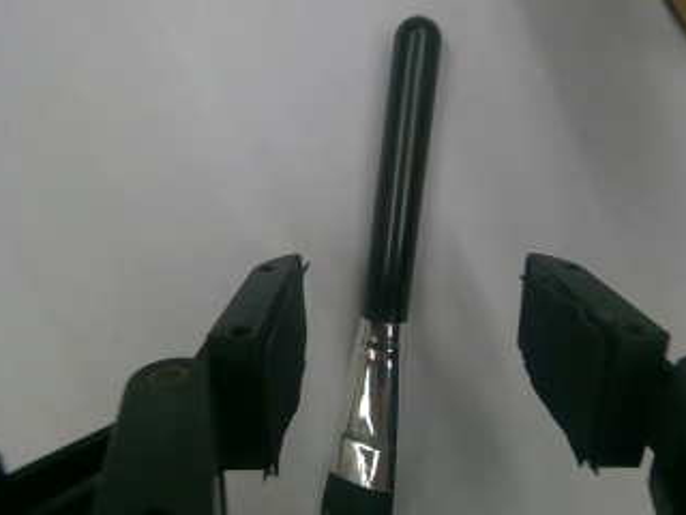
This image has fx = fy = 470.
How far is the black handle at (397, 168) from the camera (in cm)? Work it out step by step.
True size ~ 1.1 cm
Edges: (380, 167), (423, 172)
Size in the image = sqrt((423 - 380)**2 + (172 - 167)**2) = 43 px
Depth = focal length * true size / size in the image = 470 * 1.1 / 43 = 12.0 cm
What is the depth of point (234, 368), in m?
0.065
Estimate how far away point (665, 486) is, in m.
0.061
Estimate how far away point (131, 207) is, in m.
0.125
